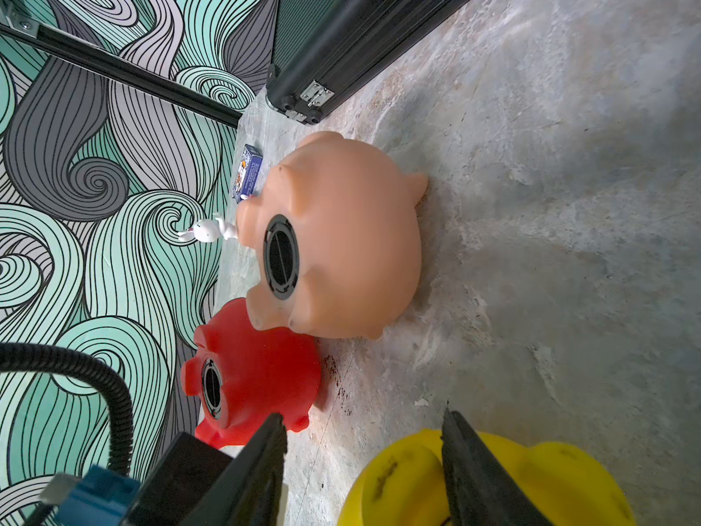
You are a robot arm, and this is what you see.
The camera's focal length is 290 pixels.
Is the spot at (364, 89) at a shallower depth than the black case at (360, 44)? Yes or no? no
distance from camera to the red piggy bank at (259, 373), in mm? 229 millimeters, roughly.
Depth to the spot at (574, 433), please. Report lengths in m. I'd say 0.12 meters.
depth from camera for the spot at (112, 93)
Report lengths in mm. Around 616 millimeters.
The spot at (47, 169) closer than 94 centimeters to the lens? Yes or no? yes
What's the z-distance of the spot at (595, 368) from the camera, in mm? Looks like 122 millimeters.
